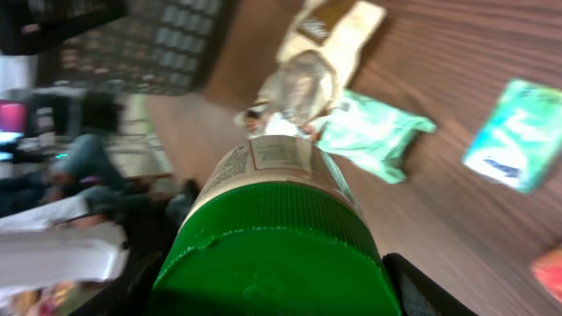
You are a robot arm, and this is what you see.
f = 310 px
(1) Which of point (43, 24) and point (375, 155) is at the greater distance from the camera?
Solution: point (375, 155)
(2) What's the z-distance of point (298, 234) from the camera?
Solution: 6.9 cm
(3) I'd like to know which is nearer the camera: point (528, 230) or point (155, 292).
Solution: point (155, 292)
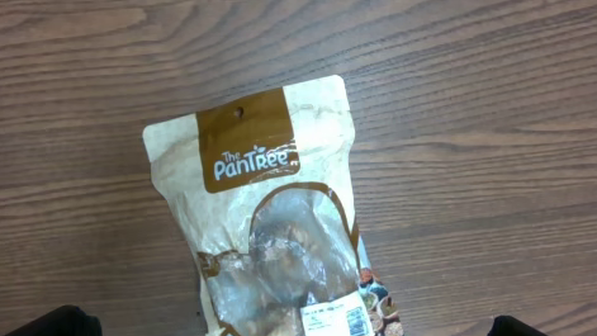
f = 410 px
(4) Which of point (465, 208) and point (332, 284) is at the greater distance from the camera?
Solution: point (465, 208)
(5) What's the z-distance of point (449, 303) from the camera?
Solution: 34.9 cm
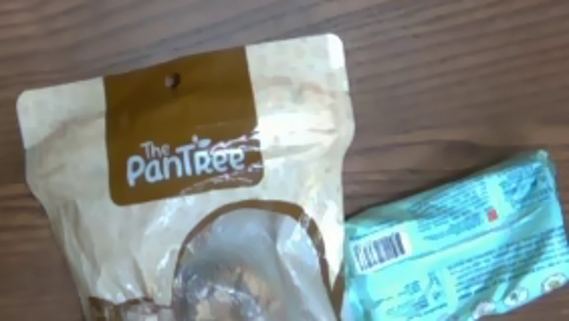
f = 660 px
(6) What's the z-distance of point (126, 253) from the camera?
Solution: 28.4 cm
